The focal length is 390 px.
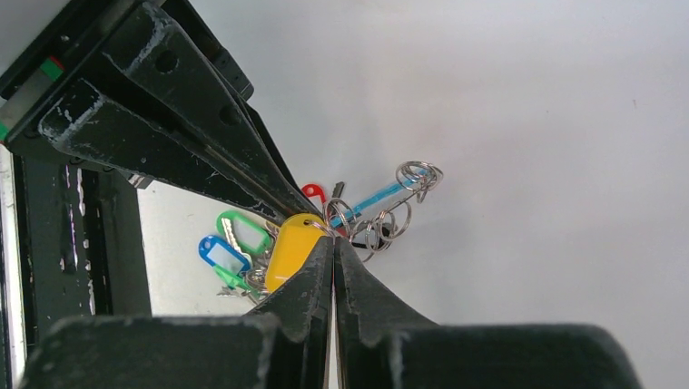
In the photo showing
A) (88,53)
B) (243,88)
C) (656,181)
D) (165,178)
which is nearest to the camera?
(88,53)

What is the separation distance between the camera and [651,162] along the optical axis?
1.402ft

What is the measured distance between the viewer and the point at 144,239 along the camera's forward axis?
319 mm

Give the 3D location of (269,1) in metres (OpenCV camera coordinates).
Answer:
(-0.074, -0.188, 0.379)

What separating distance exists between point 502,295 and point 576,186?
14.3 centimetres

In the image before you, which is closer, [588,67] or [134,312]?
[134,312]

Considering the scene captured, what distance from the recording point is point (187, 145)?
144 mm

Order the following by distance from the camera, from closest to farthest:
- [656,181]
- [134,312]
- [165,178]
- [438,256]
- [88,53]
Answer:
[88,53], [165,178], [134,312], [438,256], [656,181]

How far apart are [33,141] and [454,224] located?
327 millimetres

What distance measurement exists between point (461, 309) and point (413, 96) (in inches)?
8.23

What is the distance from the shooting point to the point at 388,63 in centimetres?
39.2

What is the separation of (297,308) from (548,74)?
443 millimetres

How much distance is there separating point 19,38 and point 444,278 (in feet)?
1.099

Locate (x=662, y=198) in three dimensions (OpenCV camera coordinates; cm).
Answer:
(34.1, 0.4, 42.1)

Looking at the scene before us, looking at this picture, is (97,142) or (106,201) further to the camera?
(106,201)

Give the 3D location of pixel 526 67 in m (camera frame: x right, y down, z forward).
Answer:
(0.196, -0.136, 0.422)

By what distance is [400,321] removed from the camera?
74 millimetres

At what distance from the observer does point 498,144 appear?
0.398m

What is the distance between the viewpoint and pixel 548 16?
440mm

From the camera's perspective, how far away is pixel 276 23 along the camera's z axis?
37.7 centimetres

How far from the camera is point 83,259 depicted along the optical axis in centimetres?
30.6

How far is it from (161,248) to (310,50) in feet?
0.747

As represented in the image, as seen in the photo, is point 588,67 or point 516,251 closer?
point 516,251
